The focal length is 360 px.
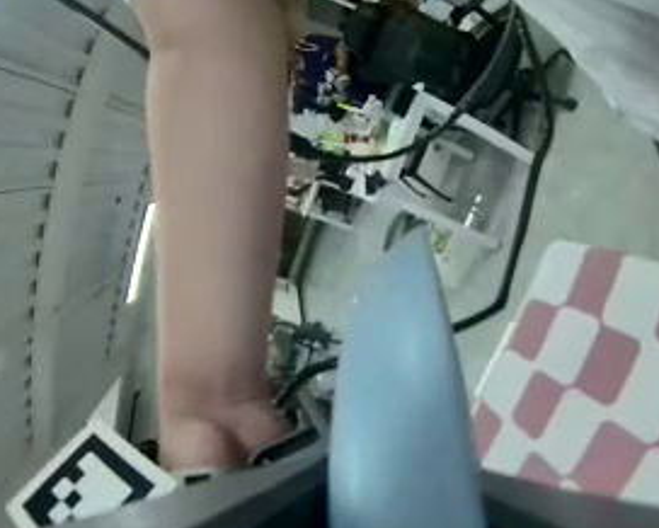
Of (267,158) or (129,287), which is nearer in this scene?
(267,158)

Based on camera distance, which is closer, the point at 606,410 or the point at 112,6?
the point at 606,410

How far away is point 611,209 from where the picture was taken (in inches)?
48.84

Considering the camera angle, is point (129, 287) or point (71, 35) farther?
point (129, 287)

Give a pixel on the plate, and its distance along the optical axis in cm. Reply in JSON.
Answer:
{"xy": [408, 512], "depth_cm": 7.0}

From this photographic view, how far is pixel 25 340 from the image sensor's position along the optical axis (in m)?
2.810

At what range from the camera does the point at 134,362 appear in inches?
185.38

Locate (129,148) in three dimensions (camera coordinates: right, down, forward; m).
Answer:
(-2.225, -1.287, 3.765)

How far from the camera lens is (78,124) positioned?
2829 mm

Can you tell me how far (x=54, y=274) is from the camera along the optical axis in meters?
3.087

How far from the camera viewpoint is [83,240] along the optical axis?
345.1 cm

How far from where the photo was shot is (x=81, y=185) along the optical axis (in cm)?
314.0

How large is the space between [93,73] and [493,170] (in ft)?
10.916

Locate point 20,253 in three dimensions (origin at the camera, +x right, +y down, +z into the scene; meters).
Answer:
(-2.529, -0.110, 2.545)

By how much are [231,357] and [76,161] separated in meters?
3.698

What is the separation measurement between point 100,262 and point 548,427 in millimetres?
4565

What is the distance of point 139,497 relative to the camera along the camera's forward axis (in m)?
0.127

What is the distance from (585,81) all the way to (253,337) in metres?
2.097
